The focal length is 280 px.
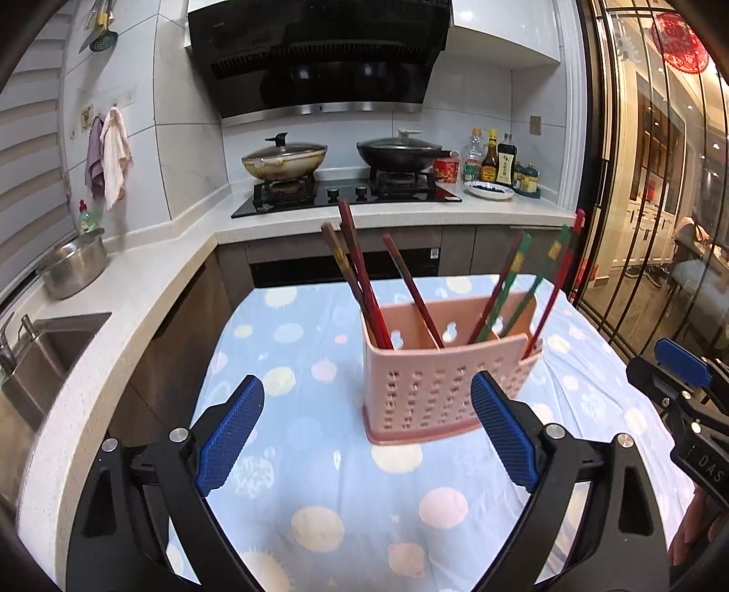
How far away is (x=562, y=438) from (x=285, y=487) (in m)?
0.264

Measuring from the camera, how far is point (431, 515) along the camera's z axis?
0.201 metres

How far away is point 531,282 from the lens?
0.543 m

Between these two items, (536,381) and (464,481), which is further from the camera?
(536,381)

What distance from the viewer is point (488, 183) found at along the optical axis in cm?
102.9

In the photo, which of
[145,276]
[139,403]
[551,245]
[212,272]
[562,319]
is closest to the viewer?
[139,403]

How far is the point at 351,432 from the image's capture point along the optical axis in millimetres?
287

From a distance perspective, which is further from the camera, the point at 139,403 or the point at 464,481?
the point at 139,403

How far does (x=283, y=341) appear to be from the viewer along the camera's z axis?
16.29 inches

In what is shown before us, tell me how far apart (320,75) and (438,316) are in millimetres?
1103

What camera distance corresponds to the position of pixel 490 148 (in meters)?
1.040

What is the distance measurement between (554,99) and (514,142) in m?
0.389

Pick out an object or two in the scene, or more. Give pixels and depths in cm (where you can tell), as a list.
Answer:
- small plate [490,189]: 94.8 cm
- blue dotted cloth [319,492]: 22.5 cm
- sink [50,346]
- steel pot [75,268]
- white L-shaped counter [151,282]: 46.9 cm
- pink perforated utensil holder [424,378]: 21.6 cm

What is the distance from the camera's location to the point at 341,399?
1.068 ft

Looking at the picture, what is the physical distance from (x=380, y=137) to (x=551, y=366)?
1.169 metres

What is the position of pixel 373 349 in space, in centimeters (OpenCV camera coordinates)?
(0.6, 3.9, 19.9)

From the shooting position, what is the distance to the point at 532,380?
1.087 feet

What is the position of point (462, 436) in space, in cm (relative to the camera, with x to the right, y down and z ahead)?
(11.0, 16.0, 27.6)
